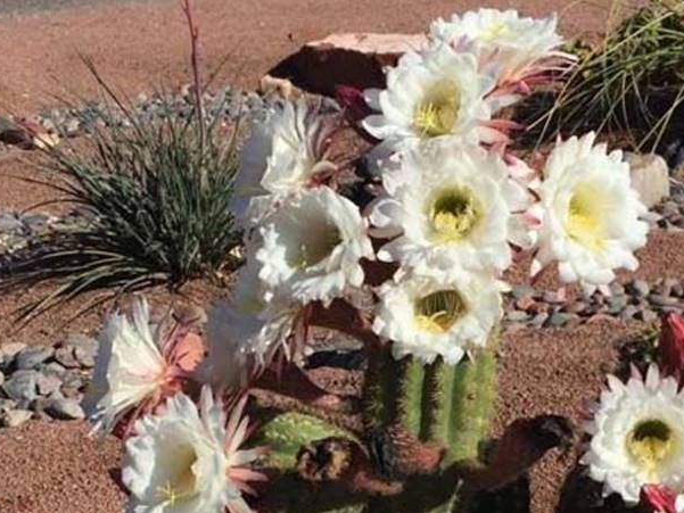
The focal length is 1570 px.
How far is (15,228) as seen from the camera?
7258mm

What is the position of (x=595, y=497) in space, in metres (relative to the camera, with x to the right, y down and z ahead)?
(0.40, 0.38, 2.47)

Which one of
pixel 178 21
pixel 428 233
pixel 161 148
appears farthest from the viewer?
pixel 178 21

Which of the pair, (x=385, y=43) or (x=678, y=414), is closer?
(x=678, y=414)

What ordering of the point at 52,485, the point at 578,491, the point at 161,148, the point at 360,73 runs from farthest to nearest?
the point at 360,73
the point at 161,148
the point at 52,485
the point at 578,491

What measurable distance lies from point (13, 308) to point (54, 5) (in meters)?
8.98

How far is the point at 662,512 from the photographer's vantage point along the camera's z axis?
2086 millimetres

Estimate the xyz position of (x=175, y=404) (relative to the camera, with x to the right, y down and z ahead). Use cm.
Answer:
(-24, 21, 227)

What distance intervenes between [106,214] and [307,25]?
6.13m

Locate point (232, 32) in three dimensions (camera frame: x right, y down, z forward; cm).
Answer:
(-81, -167, 1182)

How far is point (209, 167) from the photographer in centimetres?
627

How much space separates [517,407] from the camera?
167 inches

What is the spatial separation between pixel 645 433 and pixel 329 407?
58 cm

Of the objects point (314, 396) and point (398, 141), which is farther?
point (314, 396)

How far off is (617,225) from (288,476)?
2.09ft

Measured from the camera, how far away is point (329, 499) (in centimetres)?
243

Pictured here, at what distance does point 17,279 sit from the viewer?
623 centimetres

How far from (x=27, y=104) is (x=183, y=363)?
7.66 meters

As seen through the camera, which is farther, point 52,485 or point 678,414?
point 52,485

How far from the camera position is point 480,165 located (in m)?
2.14

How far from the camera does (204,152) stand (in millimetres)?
6324

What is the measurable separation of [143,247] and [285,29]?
241 inches

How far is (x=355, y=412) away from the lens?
2.60m
